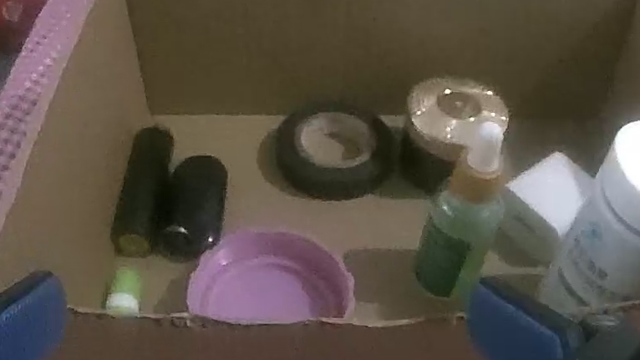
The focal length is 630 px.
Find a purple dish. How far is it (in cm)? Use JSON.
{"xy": [270, 277], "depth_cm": 28.9}
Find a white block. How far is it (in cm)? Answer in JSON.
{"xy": [550, 202], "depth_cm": 29.2}
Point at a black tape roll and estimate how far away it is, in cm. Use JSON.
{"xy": [332, 152], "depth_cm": 34.5}
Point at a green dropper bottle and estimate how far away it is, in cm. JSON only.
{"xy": [462, 227], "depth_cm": 25.2}
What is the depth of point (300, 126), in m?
0.35
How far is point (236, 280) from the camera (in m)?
0.29
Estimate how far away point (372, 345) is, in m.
0.17
